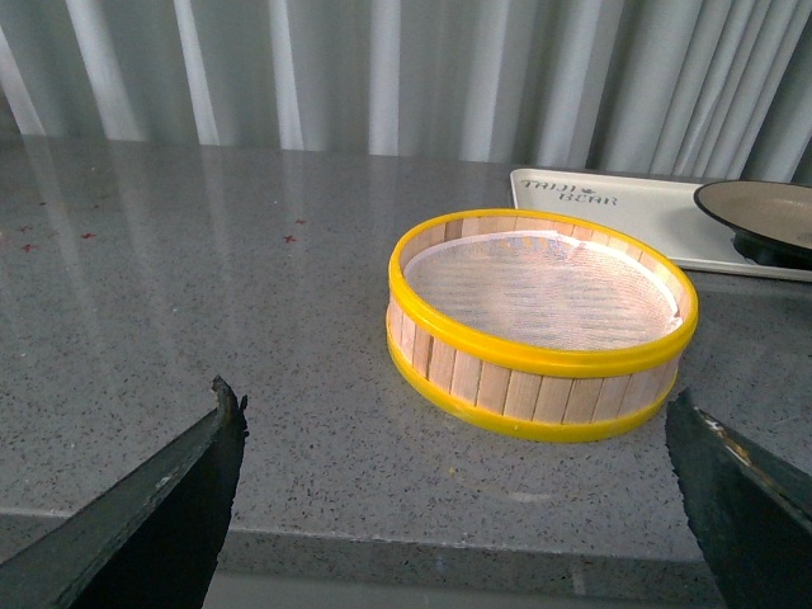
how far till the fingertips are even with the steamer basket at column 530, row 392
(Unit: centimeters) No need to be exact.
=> About 15 cm.
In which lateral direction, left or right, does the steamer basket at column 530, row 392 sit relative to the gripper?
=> Right.
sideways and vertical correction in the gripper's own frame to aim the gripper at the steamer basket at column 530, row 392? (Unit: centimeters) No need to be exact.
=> 6 cm to the right / 12 cm down.
